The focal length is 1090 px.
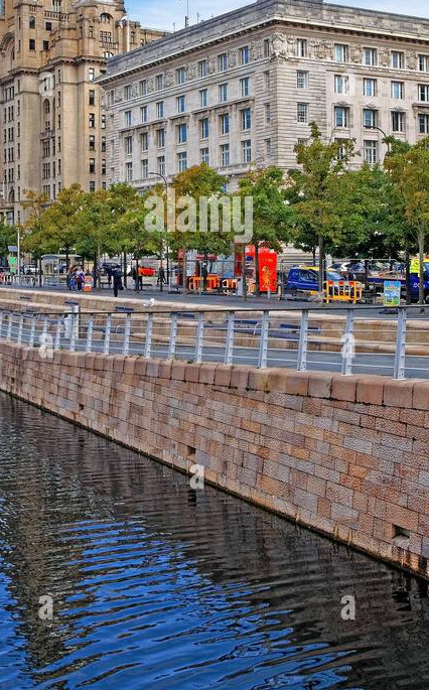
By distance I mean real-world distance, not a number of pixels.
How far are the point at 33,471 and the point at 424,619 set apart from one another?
482 inches

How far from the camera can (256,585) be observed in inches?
588

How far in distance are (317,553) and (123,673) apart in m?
4.87

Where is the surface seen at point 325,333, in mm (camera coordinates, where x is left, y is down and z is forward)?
(-2918, -300, 28775)

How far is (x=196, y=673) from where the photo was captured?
1198cm

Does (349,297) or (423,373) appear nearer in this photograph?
(423,373)

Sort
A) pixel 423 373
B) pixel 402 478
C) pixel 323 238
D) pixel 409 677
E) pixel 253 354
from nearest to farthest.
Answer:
pixel 409 677, pixel 402 478, pixel 423 373, pixel 253 354, pixel 323 238

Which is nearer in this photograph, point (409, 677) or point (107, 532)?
point (409, 677)

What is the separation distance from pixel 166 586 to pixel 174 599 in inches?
23.0

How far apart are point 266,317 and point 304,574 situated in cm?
498

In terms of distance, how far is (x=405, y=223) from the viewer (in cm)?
5481

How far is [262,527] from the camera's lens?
17924 mm

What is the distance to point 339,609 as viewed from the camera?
1378 centimetres

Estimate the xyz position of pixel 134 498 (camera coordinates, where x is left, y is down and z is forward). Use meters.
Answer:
(1.50, 2.85, 20.71)

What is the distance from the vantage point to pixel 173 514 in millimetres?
19187

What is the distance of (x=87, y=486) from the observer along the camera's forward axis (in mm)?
21957

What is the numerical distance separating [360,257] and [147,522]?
190ft

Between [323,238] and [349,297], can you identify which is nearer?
[349,297]

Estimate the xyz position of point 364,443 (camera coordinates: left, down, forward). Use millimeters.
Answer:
(-2123, 1392, 15704)

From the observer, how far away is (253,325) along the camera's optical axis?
29.8 metres

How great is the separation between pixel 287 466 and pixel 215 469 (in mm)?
3135

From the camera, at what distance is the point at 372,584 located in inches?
573

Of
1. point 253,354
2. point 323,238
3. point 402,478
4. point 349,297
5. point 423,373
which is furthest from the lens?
point 323,238
